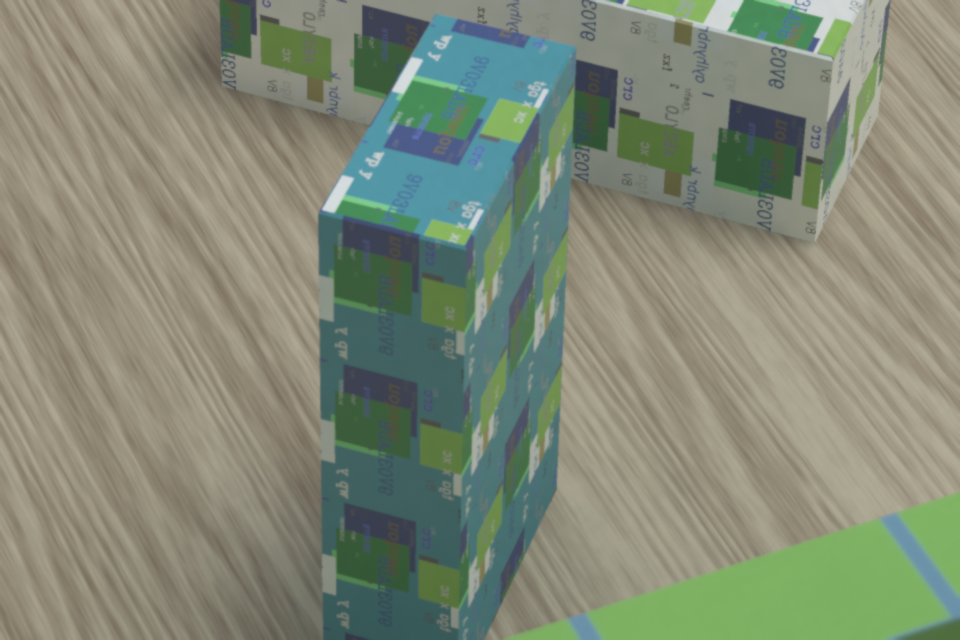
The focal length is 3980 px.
Please tell me the depth of the box at (444,335) as seen from the camera. Use metres. Roughly is fine. Answer: 1.01 m
Estimate depth: the spot at pixel (801,32). Use metres. Roughly is fine. Answer: 1.20 m
Assess if the spot at pixel (392,521) is at a larger distance from the camera than the spot at pixel (622,162). Yes or no? Answer: no
Depth of the spot at pixel (408,233) from the viewer in metres? Roughly is fine. Answer: 0.99 m
Tell me the distance from the camera to the spot at pixel (316,405). Use metres. Roughly is fine. Answer: 1.18 m
Could you check if the spot at pixel (576,255) is closer to the camera than 2 m? Yes or no? Answer: yes
Please determine how far apart the spot at pixel (316,405) and the box at (444,335) are. Use metres. Roughly is fine. Answer: 0.18 m
Tell me how far into the scene the spot at pixel (499,458) sits, measured from the camera. Use metres. Roughly is fine. Answer: 1.08 m
